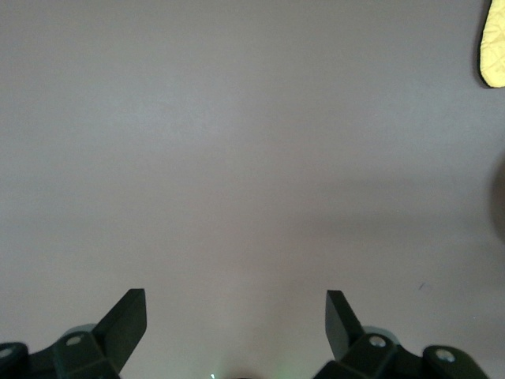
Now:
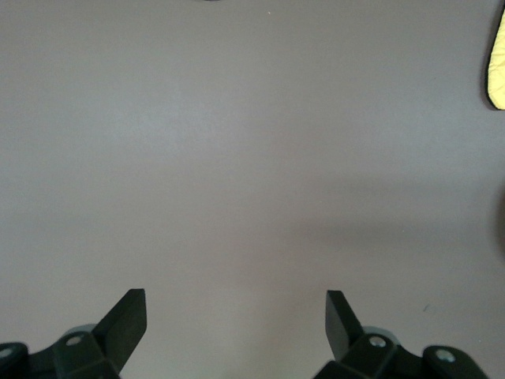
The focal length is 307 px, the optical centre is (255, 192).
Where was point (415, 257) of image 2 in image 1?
[410, 236]
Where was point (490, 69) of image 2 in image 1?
[482, 47]
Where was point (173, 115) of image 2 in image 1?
[167, 101]
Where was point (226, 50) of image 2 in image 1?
[218, 34]
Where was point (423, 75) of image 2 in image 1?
[415, 55]
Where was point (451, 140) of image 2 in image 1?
[444, 119]
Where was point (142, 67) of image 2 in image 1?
[135, 54]
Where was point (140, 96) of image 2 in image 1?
[134, 83]
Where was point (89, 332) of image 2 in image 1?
on the gripper
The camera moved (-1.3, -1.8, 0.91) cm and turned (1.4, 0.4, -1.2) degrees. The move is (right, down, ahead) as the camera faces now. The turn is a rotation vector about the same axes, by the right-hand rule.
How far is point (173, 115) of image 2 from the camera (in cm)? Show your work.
Same point in image 1: (167, 101)
Lens distortion: small
With the camera's turn undone = (167, 101) rotated by (-1.4, -0.4, 1.2) degrees = (167, 107)
Disparity in y = 107 - 115 = -8 px, too small to triangulate
Estimated depth ~ 61.3 cm
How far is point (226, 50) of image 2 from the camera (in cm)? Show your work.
Same point in image 1: (218, 34)
Lens distortion: small
With the camera's turn undone = (218, 34) rotated by (-1.4, -0.4, 1.2) degrees = (219, 42)
Disparity in y = 42 - 50 = -8 px, too small to triangulate
Estimated depth ~ 59.1 cm
